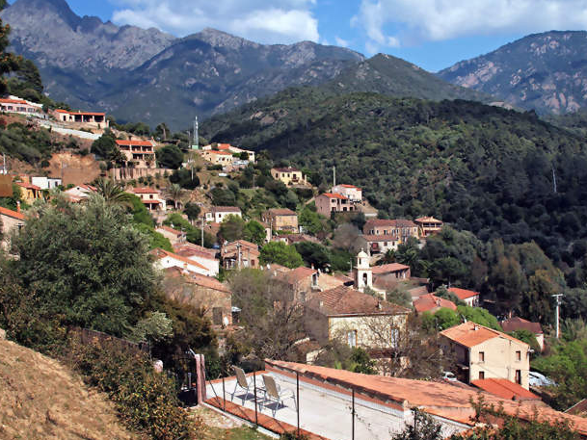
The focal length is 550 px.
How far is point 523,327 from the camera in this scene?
39372 mm

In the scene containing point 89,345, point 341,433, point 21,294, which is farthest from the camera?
point 21,294

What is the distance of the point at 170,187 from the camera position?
56287mm

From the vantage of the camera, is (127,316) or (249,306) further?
(249,306)

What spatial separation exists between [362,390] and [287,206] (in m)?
60.0

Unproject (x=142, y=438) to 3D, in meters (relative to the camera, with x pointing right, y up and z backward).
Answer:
(-2.25, -3.25, -8.15)

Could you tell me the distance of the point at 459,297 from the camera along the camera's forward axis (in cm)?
4839

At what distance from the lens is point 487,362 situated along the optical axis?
25063 millimetres

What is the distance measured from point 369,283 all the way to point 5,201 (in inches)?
857

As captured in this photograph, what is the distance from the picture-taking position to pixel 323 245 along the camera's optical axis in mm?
57910

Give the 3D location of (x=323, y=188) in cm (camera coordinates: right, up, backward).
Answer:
(434, 462, -7918)

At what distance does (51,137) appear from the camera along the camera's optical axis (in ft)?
180

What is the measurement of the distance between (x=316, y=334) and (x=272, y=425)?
1342 centimetres

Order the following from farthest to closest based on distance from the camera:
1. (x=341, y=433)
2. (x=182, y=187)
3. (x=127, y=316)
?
(x=182, y=187) → (x=127, y=316) → (x=341, y=433)

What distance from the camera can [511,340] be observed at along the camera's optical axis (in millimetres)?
25667

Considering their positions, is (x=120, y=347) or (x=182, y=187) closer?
(x=120, y=347)

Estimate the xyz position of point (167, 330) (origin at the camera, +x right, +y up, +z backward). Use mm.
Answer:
(-3386, -2974, -14690)

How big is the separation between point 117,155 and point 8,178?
3744 cm

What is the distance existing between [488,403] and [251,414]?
13.6ft

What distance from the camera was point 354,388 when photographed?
8.56 meters

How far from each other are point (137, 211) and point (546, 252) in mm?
48325

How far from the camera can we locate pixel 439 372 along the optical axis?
68.9 feet

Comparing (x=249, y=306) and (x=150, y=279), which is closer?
(x=150, y=279)
